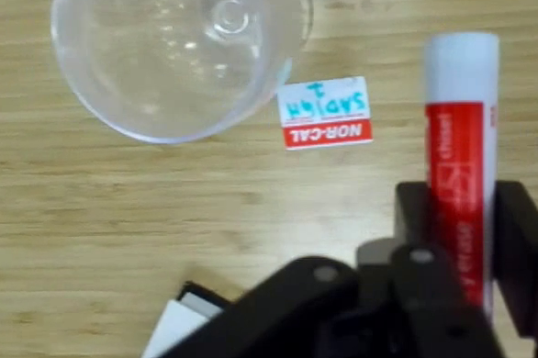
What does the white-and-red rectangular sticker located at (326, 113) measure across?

My estimate is 5.2 centimetres.

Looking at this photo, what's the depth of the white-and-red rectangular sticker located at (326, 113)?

38.1 centimetres or so.

